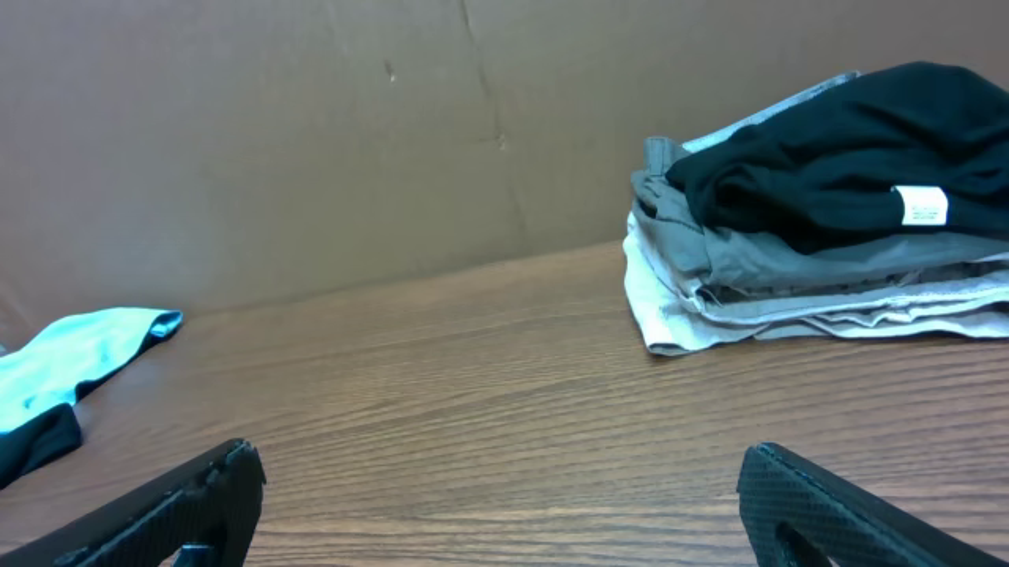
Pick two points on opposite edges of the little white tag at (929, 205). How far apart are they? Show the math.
Real size ≈ 2.8 cm
Endpoints: (904, 205), (948, 205)
Apparent size = 948 - 904 = 44 px
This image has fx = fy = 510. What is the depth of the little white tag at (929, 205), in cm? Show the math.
Distance from the camera = focal length · real size / apparent size = 510 · 2.8 / 44 = 32.5 cm
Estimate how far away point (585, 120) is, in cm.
58.7
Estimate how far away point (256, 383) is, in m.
0.535
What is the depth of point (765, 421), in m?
0.321
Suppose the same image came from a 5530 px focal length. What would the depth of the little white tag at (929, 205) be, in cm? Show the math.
Distance from the camera = focal length · real size / apparent size = 5530 · 2.8 / 44 = 351.9 cm
